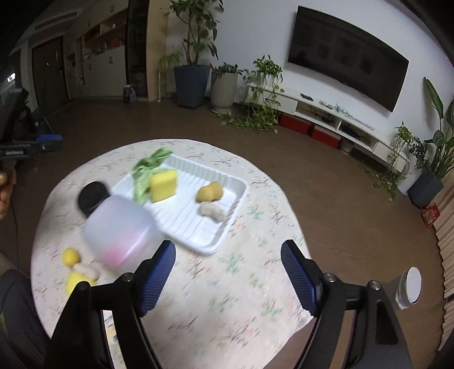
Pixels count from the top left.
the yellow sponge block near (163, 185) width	6 centimetres
